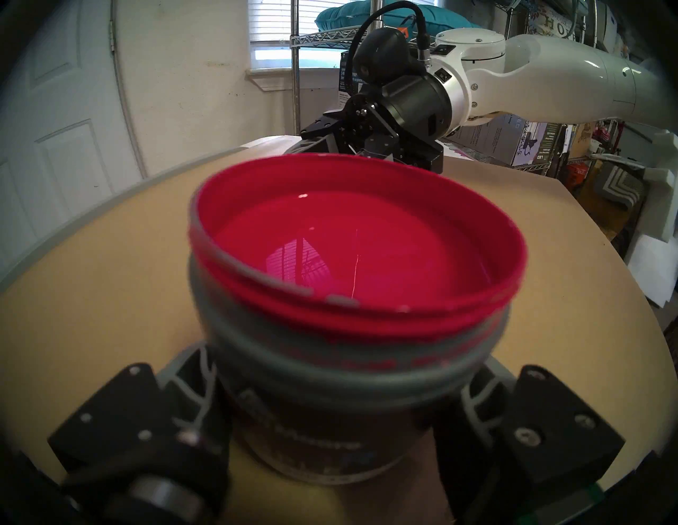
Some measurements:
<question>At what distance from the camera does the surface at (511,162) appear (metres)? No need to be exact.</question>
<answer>1.02 m</answer>
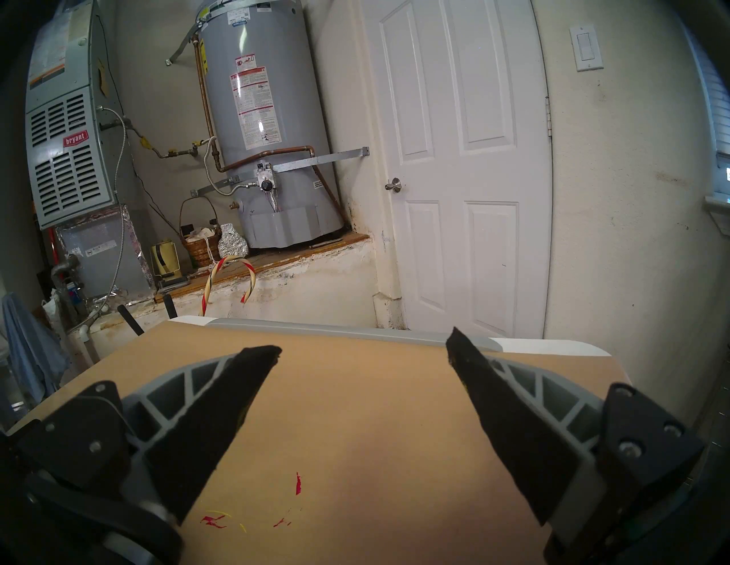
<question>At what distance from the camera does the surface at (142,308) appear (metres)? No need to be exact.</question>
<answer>1.09 m</answer>
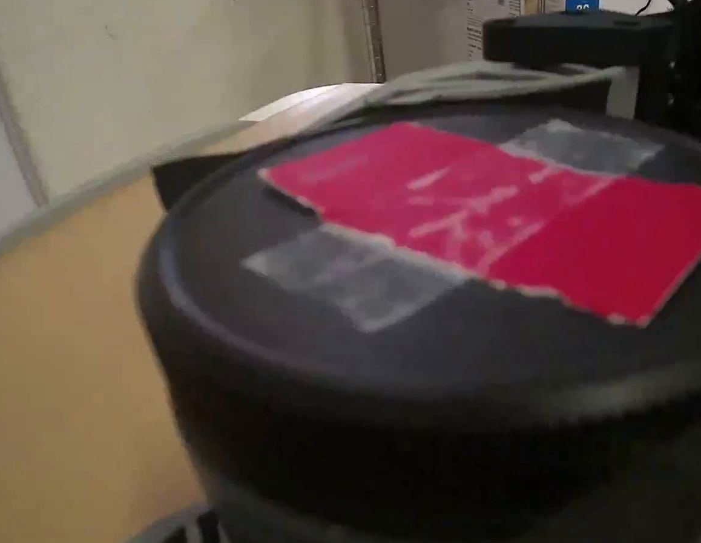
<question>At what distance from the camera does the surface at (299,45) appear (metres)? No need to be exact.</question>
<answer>0.97 m</answer>
